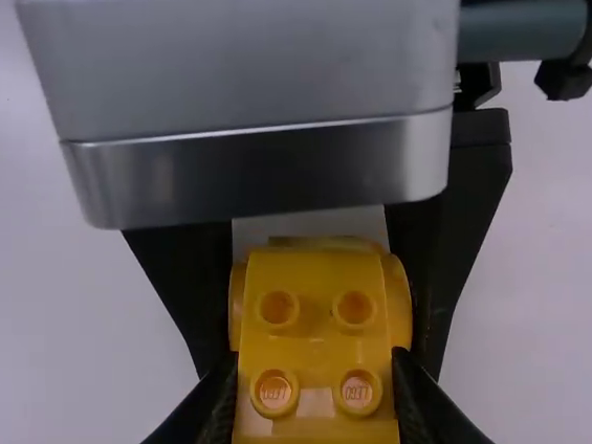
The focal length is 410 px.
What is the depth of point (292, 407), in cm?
8.0
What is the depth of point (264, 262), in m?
0.10
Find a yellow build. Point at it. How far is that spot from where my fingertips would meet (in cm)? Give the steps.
Where the fingertips would meet: at (317, 373), depth ~ 9.5 cm
Yellow build: at (321, 306), depth ~ 9.4 cm
Forward = object depth - fingertip depth = 9.4 - 9.5 = -0.1 cm
Right of the fingertips ~ 0.1 cm
Down from the fingertips ~ -1.6 cm
Straight-line distance = sqrt(forward**2 + right**2 + down**2) = sqrt((-0.1)**2 + 0.1**2 + (-1.6)**2) = 1.6 cm
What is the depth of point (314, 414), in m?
0.08
